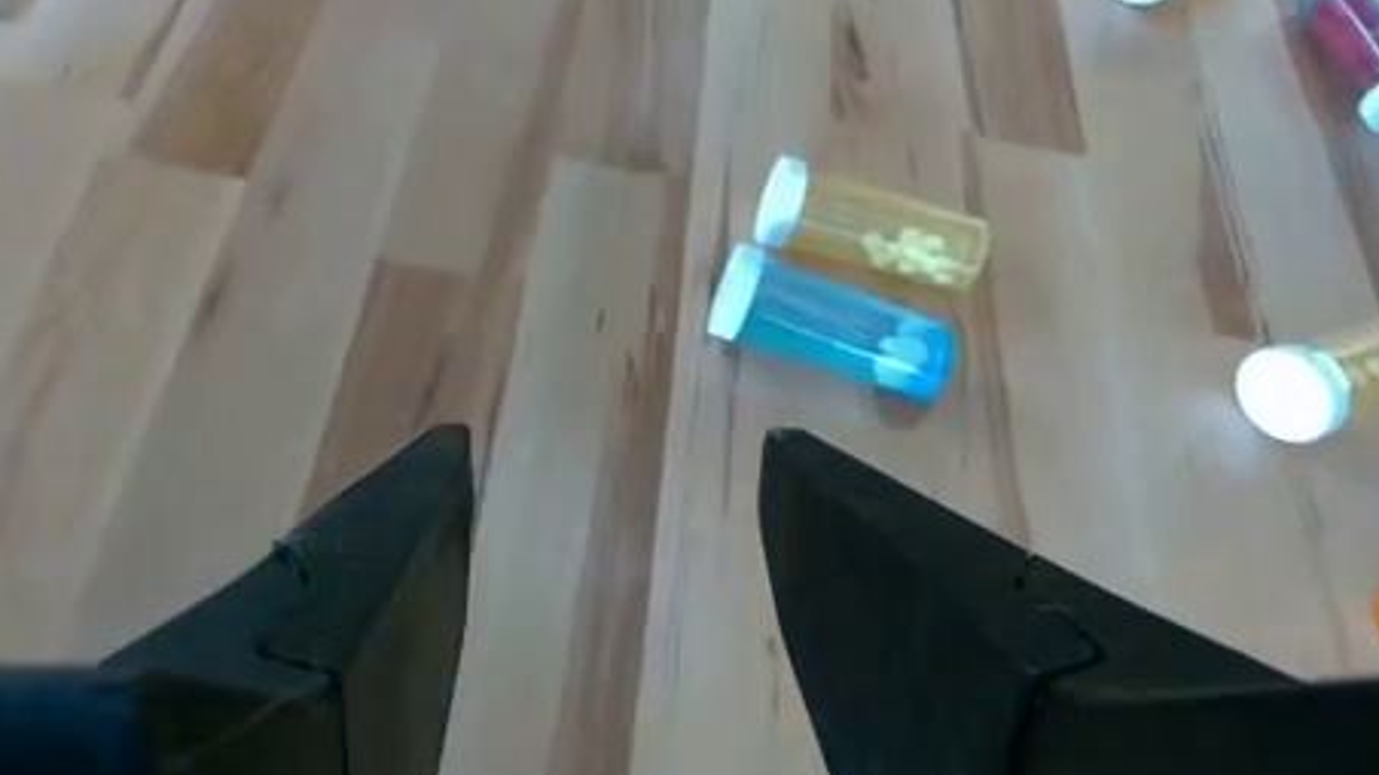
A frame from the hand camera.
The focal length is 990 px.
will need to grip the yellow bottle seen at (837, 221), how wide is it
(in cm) 2.4 centimetres
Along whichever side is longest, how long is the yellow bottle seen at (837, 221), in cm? 6.8 centimetres
